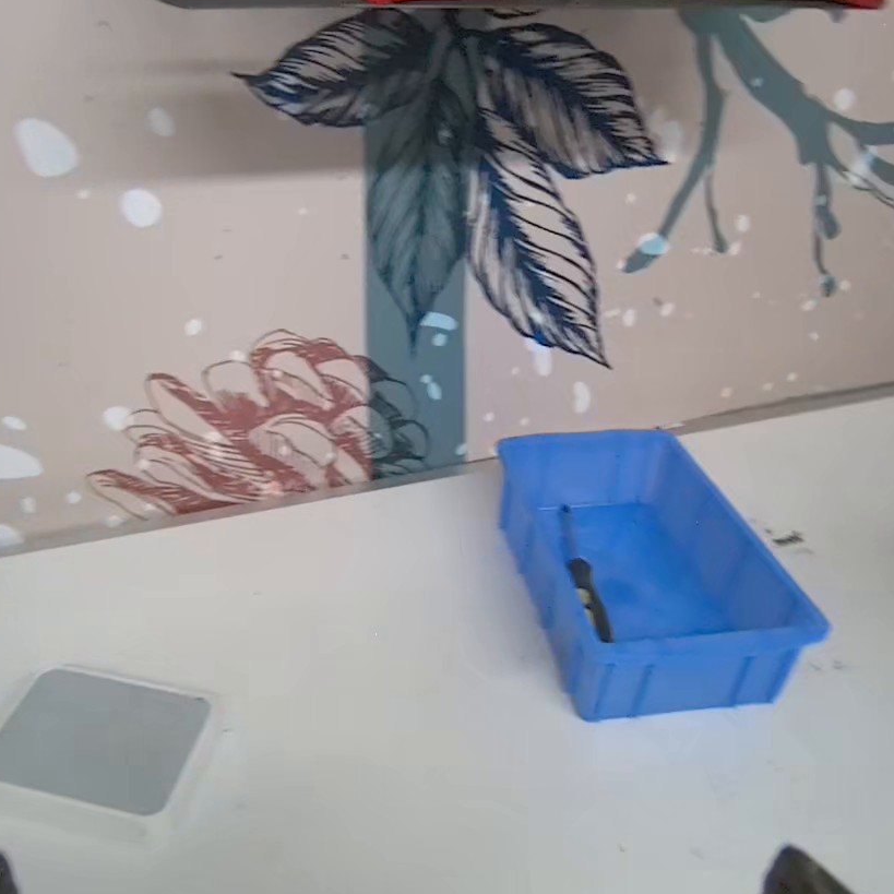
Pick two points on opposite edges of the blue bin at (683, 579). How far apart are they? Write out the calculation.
True size ≈ 20.4 cm
Edge pixels: (606, 431), (717, 706)
Apparent size = √((717 − 606)² + (706 − 431)²) = 297 px
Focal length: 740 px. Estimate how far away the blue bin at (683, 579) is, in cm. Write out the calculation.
Distance = focal length × true size ÷ apparent size = 740 × 20.4 ÷ 297 = 50.8 cm
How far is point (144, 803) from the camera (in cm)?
33.8
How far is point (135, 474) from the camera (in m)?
0.558
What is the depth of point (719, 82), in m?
0.562
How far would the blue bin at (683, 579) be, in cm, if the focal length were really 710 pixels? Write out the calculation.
Distance = focal length × true size ÷ apparent size = 710 × 20.4 ÷ 297 = 48.8 cm
